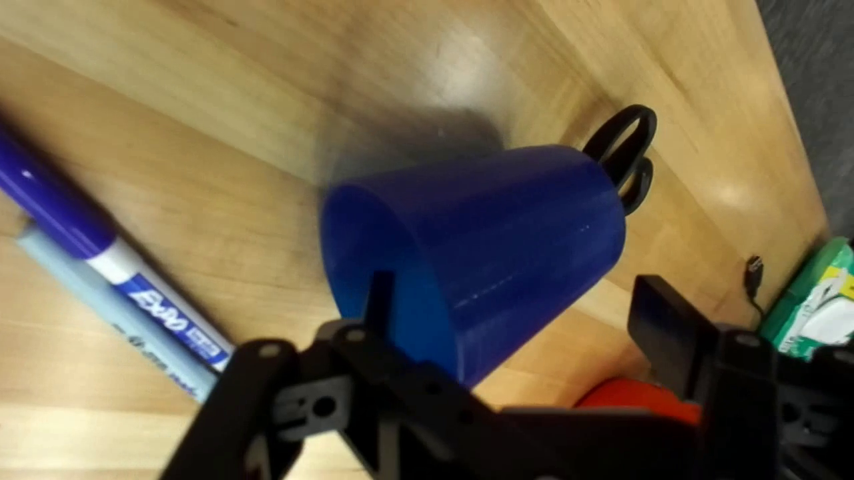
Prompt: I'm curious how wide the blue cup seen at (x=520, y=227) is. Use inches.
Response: Somewhere near 2.8 in.

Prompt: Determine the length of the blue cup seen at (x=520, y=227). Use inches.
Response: around 4.5 in

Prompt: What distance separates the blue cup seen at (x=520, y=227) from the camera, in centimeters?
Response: About 15.3 cm.

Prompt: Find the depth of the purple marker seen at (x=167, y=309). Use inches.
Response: 6.2 in.

